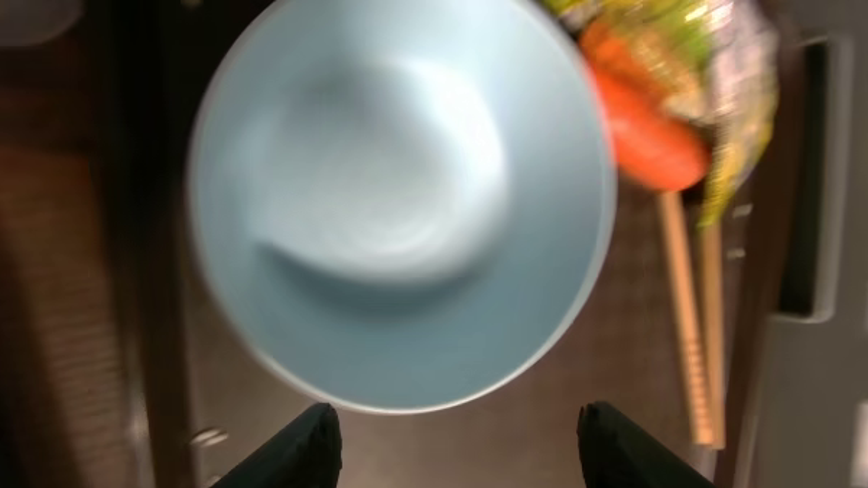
Query: Give me the in-plane correction for aiming the gripper at the small light-blue bowl at x=393, y=204.
Result: left: 2.3 centimetres / up: 1.7 centimetres
Query: Depth to the small light-blue bowl at x=393, y=204, please.
Result: 16.7 centimetres
